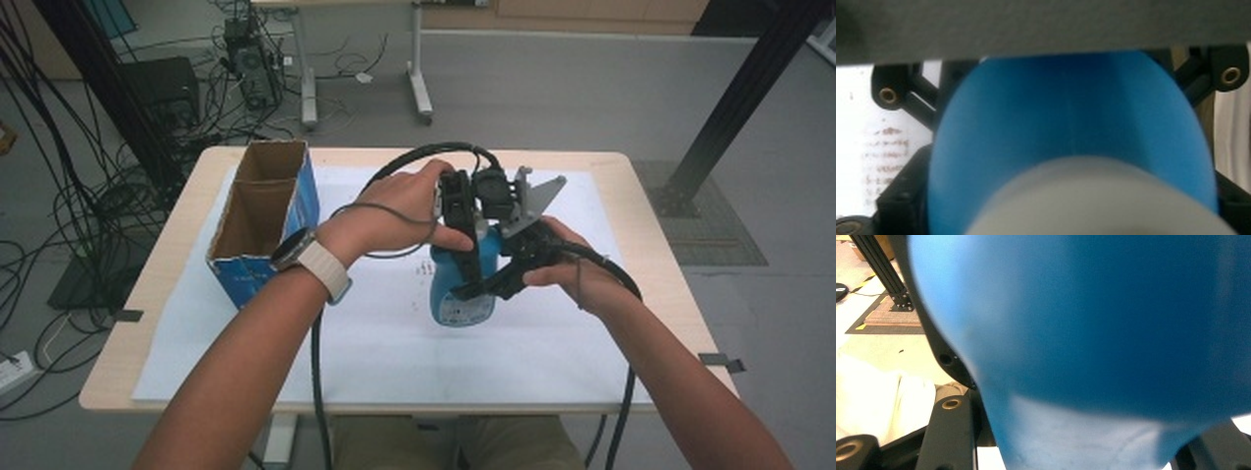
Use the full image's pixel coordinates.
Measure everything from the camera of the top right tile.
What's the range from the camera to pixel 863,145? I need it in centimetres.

28.7 centimetres

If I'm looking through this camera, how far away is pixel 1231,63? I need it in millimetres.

96 millimetres

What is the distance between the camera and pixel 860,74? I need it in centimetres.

28.6 centimetres

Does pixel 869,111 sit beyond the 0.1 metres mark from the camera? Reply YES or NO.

YES

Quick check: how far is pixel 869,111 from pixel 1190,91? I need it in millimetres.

270 millimetres

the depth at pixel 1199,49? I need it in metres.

0.100 metres

